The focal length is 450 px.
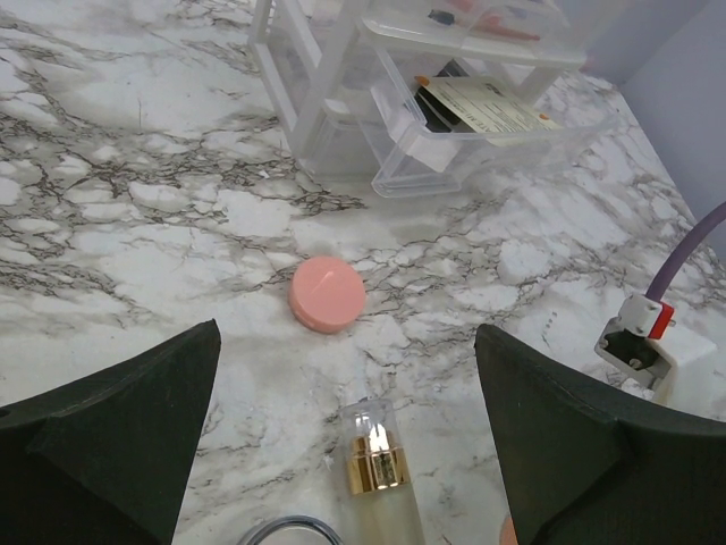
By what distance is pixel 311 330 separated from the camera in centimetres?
31.4

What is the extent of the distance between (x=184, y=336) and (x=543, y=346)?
1.147 ft

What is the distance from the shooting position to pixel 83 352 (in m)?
0.249

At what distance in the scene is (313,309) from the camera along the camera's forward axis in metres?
0.304

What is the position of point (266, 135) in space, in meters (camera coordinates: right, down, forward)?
(-0.087, -0.122, 0.381)

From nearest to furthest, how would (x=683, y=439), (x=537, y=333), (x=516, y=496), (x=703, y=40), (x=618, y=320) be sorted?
(x=683, y=439)
(x=516, y=496)
(x=618, y=320)
(x=537, y=333)
(x=703, y=40)

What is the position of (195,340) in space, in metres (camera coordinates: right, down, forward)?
(-0.050, 0.018, 0.129)

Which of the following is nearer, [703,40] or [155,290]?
[155,290]

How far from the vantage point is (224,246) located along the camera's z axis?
12.46 inches

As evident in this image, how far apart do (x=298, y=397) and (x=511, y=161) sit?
0.768 ft

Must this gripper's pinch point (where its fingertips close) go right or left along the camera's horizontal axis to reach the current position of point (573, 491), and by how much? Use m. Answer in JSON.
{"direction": "right", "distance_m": 0.045}

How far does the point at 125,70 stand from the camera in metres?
0.351

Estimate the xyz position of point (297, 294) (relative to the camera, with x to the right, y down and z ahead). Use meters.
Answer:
(-0.047, 0.011, 0.304)

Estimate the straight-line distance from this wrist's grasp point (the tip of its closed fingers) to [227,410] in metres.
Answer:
0.153

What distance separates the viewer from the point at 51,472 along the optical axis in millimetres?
70

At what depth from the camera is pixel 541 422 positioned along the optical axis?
0.095 m

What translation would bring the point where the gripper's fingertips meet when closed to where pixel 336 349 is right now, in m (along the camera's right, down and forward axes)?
(-0.015, 0.032, 0.167)

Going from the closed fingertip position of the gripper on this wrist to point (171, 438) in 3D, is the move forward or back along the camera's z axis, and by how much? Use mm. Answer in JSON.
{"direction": "back", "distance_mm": 37}

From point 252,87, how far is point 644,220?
1.707 feet

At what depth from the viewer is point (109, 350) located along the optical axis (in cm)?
25.6

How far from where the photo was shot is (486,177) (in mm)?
485

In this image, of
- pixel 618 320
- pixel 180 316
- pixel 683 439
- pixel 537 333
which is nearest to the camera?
pixel 683 439

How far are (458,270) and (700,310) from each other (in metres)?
0.361

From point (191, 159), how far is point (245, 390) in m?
0.181

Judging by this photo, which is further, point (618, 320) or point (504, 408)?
point (618, 320)

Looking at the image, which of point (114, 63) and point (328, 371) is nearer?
point (328, 371)

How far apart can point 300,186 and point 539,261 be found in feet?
0.836
